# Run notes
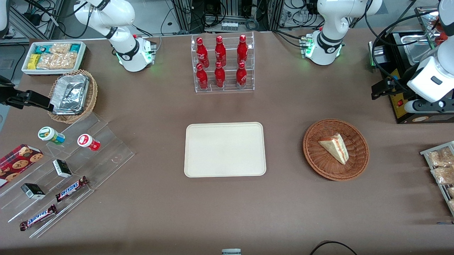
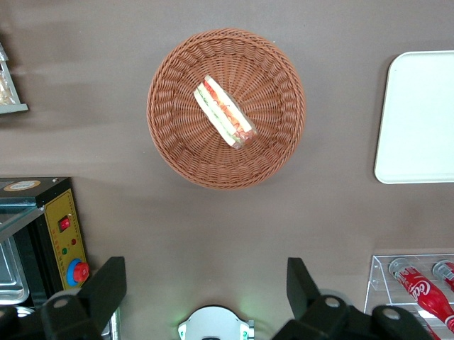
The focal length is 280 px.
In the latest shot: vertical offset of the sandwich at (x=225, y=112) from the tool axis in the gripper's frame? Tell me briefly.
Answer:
Estimate: 4.1 inches up.
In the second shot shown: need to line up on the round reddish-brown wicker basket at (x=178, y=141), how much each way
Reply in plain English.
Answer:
3.5 inches to the left and 1.9 inches up, then it's aligned.
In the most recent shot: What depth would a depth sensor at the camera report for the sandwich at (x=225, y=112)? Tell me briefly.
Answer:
The sandwich at (x=225, y=112) sits about 18.2 inches away.
